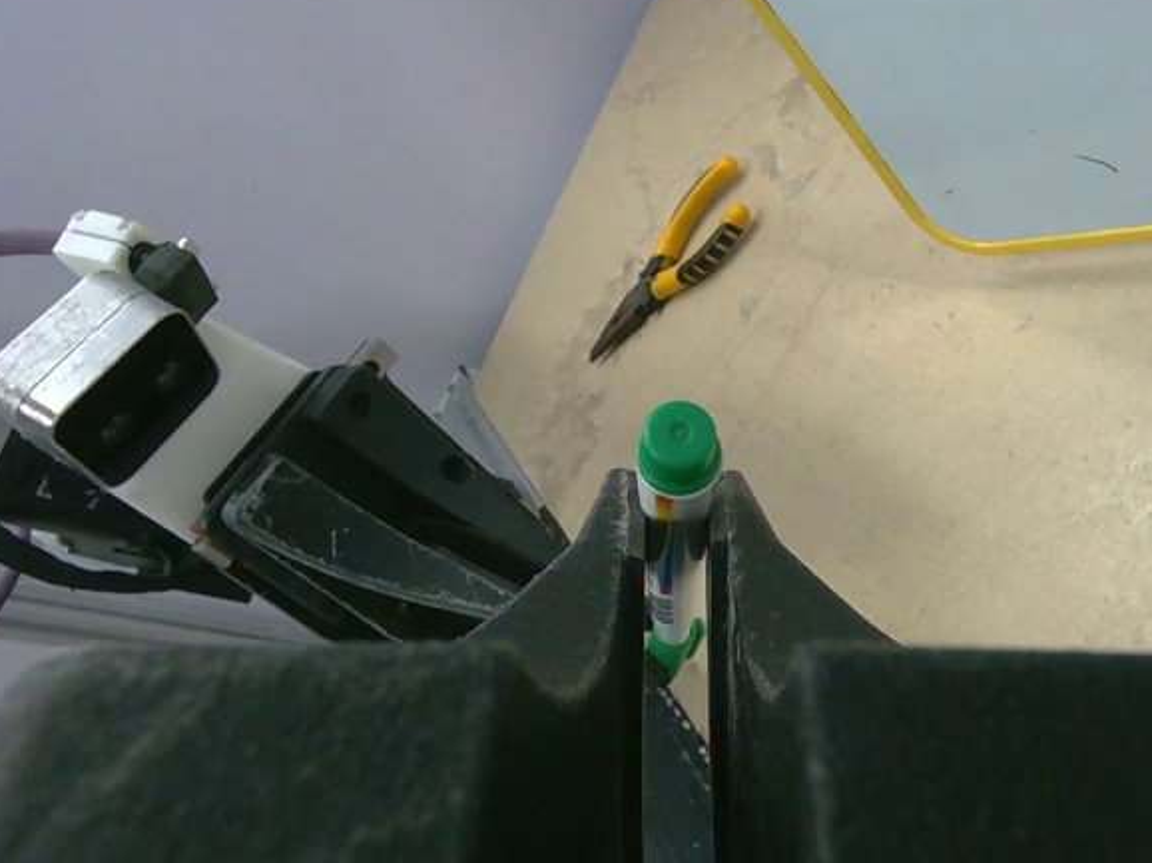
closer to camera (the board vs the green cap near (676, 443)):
The green cap.
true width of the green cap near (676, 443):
1 centimeter.
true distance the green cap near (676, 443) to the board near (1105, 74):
19 centimeters.
